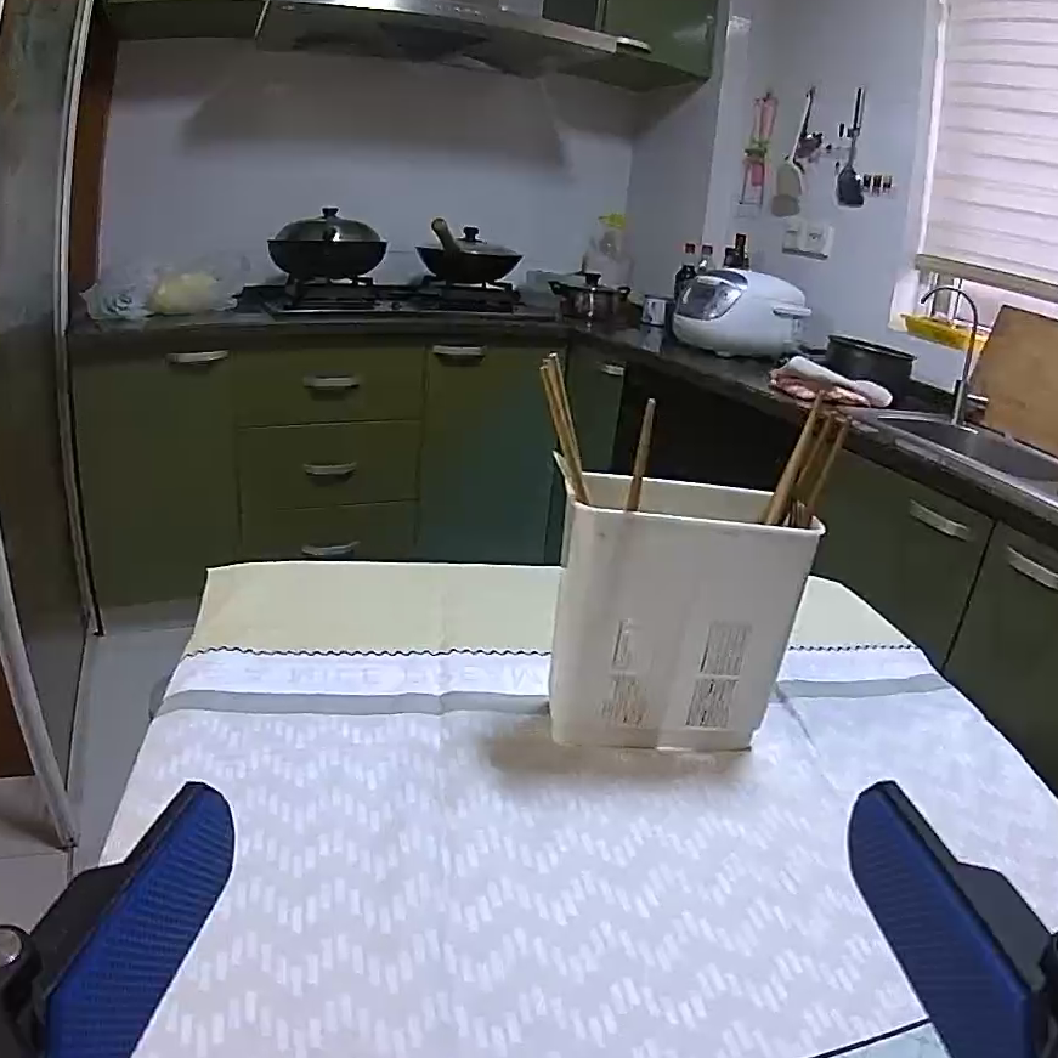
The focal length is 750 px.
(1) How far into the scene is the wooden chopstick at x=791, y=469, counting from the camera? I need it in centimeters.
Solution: 43 cm.
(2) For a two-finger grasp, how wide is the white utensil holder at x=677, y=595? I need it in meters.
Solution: Looks like 0.14 m.
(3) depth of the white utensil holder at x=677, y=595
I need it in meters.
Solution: Depth: 0.41 m.
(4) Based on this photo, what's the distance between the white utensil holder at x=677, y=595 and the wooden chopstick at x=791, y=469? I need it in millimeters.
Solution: My estimate is 111 mm.
